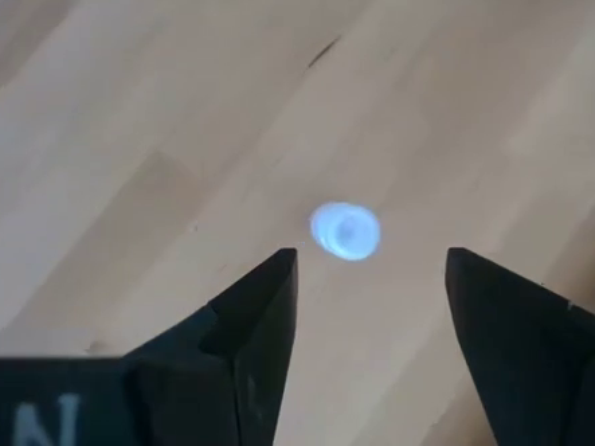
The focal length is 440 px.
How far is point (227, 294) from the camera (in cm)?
8.0
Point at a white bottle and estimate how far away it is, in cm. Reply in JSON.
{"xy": [347, 233], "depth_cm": 28.4}
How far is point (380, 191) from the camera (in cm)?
31.1
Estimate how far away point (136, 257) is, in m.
0.280
